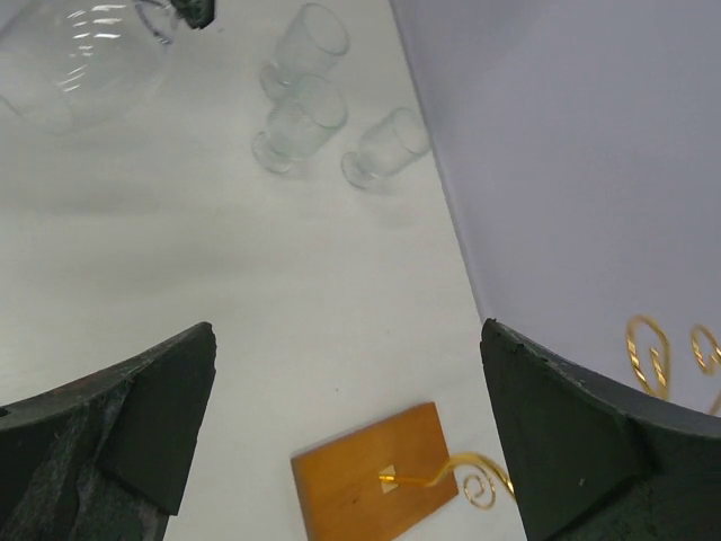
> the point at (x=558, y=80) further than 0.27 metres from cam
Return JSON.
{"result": true}
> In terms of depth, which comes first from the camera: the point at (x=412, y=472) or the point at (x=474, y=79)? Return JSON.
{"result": "point at (x=412, y=472)"}
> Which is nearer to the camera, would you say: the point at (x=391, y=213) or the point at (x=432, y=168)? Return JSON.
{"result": "point at (x=391, y=213)"}
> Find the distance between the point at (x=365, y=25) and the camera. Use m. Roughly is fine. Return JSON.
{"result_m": 0.75}
